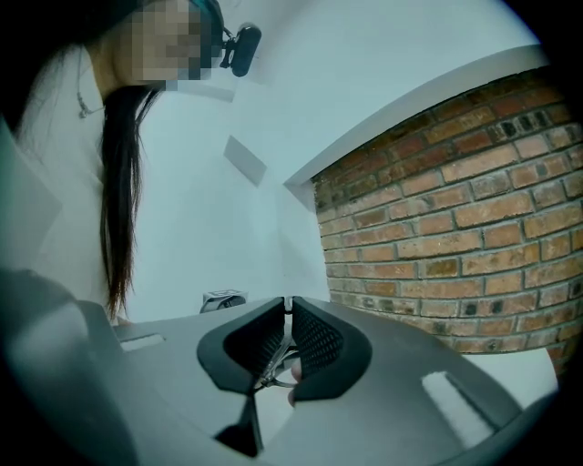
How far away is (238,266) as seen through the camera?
46.2 centimetres

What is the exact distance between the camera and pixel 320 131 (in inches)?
14.39

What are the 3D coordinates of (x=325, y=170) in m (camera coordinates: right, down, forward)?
(0.147, -0.262, 0.562)

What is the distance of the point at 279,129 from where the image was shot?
52.2 cm

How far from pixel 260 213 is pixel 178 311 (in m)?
0.466

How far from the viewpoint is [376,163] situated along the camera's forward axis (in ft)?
1.254

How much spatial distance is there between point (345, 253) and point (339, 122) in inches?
17.16

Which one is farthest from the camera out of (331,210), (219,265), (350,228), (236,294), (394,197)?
(331,210)

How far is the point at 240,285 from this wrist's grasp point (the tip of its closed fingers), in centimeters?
41.2

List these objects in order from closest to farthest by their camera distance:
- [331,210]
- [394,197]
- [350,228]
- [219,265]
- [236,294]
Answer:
1. [236,294]
2. [394,197]
3. [219,265]
4. [350,228]
5. [331,210]

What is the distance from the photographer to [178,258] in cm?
38.0

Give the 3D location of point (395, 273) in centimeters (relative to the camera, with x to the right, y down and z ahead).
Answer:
(31.1, 12.9, 34.5)

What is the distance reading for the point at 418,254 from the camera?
0.967 feet

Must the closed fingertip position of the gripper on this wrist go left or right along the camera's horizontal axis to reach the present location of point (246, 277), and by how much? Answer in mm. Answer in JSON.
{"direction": "left", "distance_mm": 156}

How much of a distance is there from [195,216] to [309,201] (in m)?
0.470

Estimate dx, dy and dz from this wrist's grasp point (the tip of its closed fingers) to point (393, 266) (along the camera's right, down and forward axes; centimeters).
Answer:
(31.4, 5.5, 24.4)

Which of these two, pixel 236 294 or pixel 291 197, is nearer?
pixel 236 294

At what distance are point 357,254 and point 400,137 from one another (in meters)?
0.410

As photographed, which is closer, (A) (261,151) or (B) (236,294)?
(B) (236,294)

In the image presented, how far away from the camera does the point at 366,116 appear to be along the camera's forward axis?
25.1cm

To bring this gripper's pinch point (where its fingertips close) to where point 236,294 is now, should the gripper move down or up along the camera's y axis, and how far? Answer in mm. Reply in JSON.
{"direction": "down", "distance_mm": 51}

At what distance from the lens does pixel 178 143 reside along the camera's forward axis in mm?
437

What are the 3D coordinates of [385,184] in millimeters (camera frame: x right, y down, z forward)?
(292, -144, 367)

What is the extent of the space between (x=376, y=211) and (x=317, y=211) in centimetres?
26.9

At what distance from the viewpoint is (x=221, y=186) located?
0.492 meters

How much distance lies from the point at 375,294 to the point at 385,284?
0.053 metres

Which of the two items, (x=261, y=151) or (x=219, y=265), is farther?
(x=261, y=151)
